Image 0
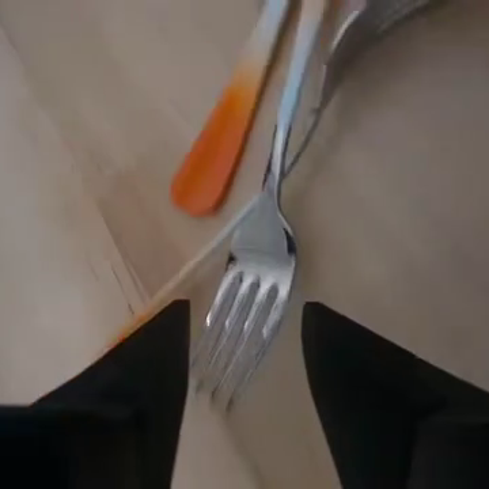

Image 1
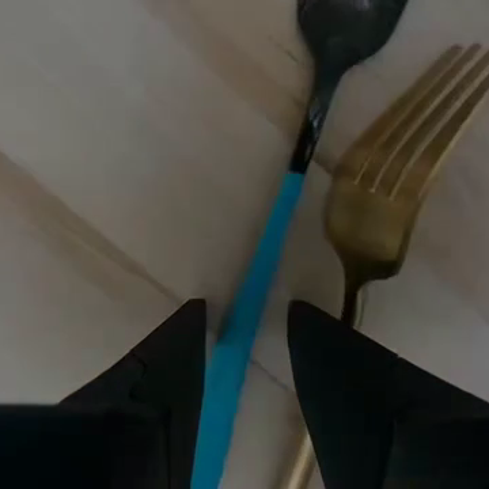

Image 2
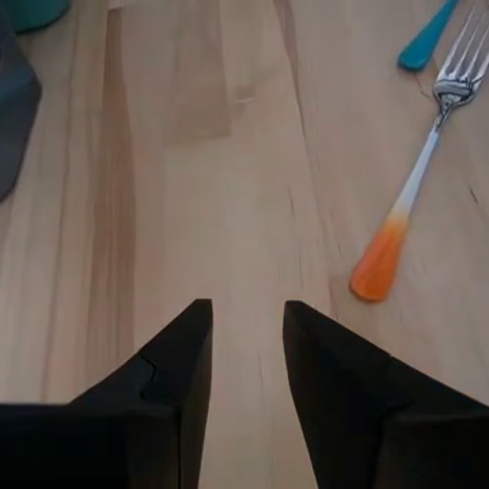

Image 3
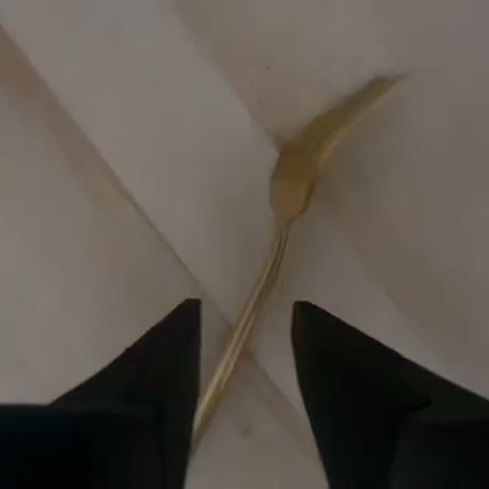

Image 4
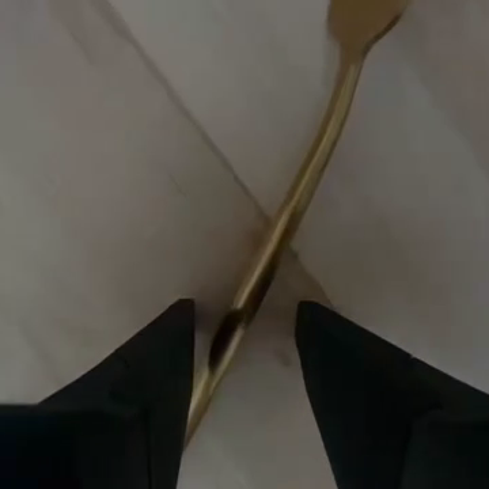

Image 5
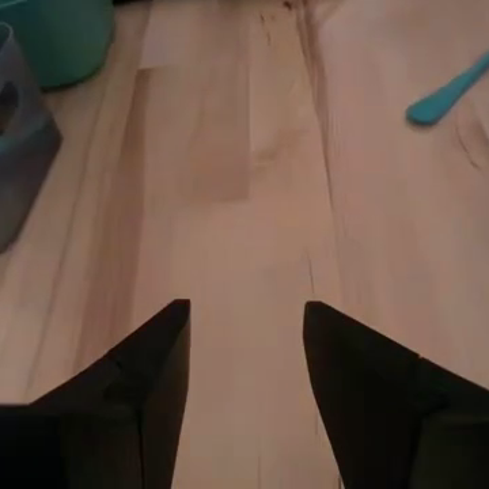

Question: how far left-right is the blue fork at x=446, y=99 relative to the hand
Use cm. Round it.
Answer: 13 cm to the right.

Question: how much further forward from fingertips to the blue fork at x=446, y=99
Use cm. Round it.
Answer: Estimated 19 cm.

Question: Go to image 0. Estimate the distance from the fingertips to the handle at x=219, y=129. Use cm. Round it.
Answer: approx 7 cm

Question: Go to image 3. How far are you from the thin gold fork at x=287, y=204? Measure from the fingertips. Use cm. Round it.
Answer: It's 5 cm.

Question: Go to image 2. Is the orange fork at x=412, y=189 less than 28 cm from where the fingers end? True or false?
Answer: true

